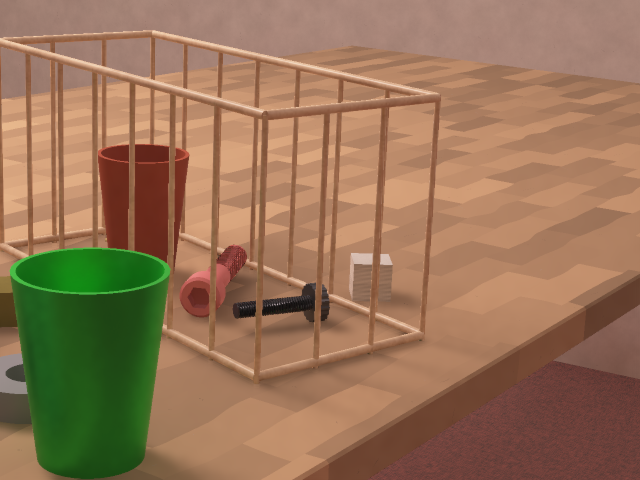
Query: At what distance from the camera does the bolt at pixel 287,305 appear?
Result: 97.2 centimeters
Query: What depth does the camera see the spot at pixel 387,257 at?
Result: 105.2 centimeters
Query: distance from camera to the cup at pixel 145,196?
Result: 103.4 centimeters
